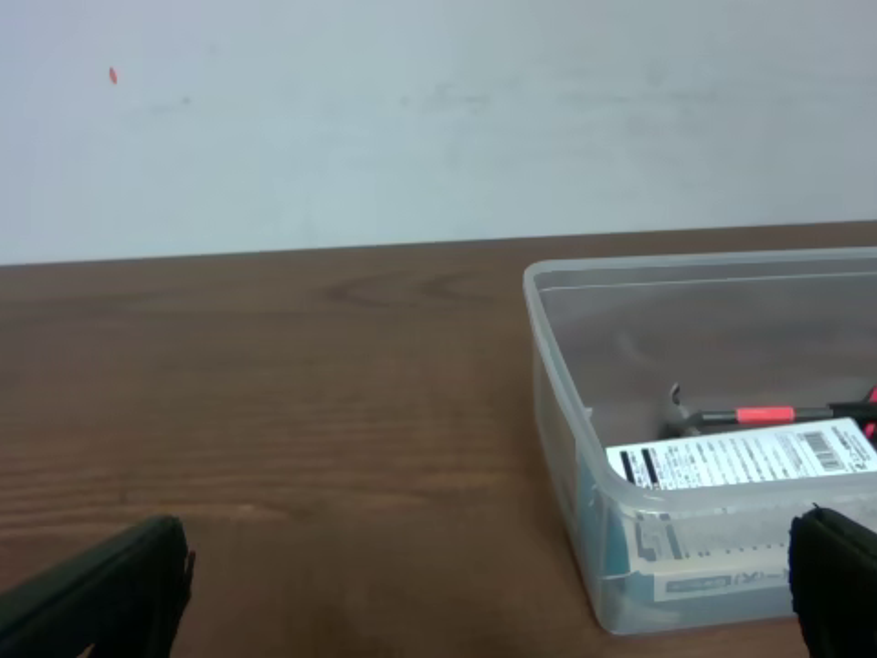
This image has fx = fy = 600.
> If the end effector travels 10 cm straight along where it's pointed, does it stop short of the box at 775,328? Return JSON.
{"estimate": true}
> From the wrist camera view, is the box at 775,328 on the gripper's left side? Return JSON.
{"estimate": false}
